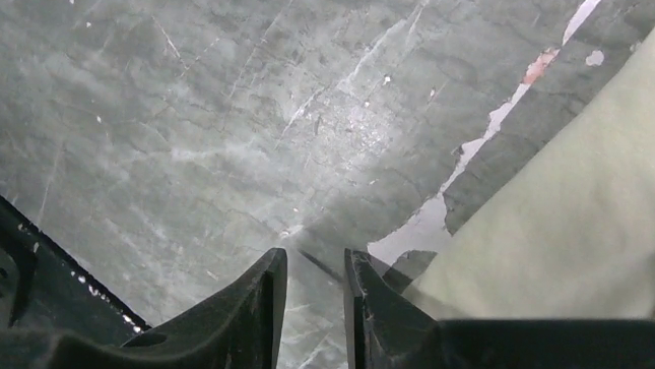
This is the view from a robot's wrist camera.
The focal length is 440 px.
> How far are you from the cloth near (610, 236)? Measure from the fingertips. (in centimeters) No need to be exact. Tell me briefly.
roughly 9 centimeters
